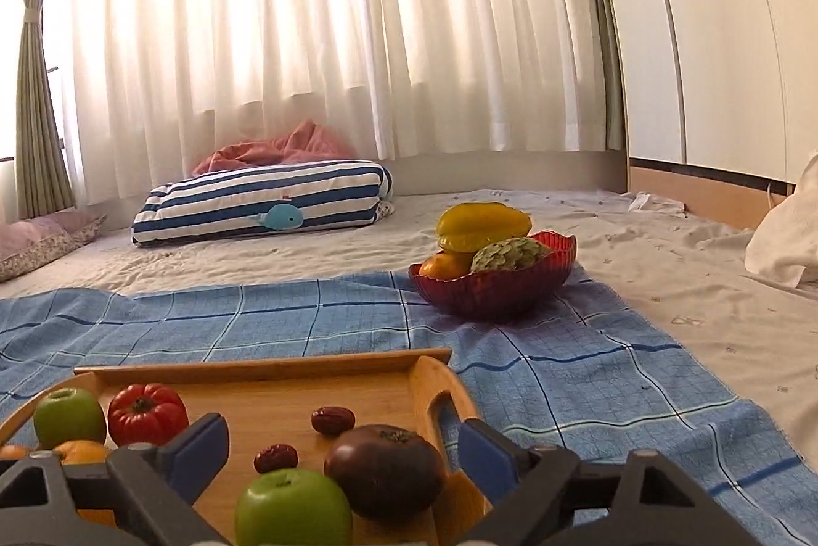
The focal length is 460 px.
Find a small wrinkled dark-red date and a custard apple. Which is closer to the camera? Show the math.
Small wrinkled dark-red date: at (331, 419), depth ≈ 31.6 cm
Custard apple: at (516, 252), depth ≈ 47.7 cm
Depths: 31.6 < 47.7
Answer: small wrinkled dark-red date
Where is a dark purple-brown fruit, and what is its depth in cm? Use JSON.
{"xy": [389, 472], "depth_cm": 21.8}
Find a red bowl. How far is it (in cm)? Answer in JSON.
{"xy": [485, 294], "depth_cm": 48.5}
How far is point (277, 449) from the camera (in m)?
0.284
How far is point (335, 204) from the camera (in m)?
1.101
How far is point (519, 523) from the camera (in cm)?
6.3
